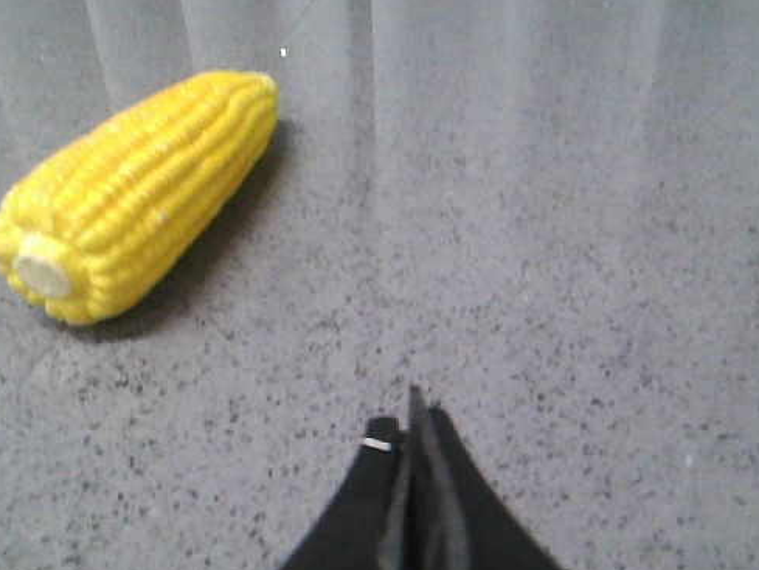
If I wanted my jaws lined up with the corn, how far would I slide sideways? Roughly 9.4 centimetres to the left.
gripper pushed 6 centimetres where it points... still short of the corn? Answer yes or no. Yes.
